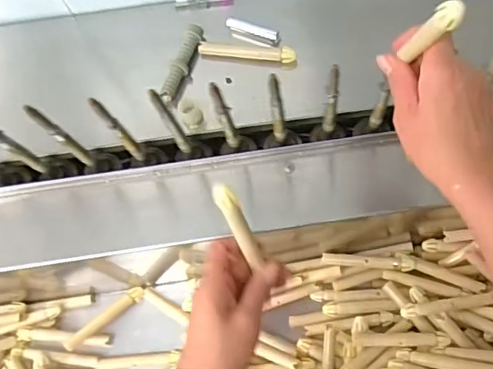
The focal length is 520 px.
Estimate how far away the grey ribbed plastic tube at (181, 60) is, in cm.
61.1
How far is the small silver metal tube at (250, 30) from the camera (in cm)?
62.0
